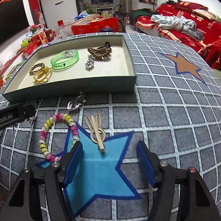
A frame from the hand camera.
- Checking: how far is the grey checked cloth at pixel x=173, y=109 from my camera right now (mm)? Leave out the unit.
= 152
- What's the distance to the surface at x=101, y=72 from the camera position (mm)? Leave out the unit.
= 198
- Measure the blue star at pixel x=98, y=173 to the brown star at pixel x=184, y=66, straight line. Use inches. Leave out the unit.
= 12.9
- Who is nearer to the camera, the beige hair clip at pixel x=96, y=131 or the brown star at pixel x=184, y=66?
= beige hair clip
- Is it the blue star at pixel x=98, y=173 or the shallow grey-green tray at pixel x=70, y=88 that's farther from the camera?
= shallow grey-green tray
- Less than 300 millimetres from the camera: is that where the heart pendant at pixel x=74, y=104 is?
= yes
